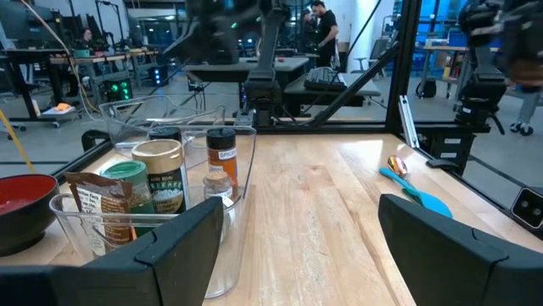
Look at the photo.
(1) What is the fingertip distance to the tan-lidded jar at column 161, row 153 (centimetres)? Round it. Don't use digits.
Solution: twenty-seven centimetres
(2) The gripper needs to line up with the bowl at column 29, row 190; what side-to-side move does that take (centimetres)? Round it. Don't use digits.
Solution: left by thirty-four centimetres
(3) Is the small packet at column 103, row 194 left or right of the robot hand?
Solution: left
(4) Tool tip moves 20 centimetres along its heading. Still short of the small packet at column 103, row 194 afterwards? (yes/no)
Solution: no
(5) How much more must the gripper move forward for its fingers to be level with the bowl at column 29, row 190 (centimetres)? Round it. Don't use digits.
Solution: twenty-three centimetres
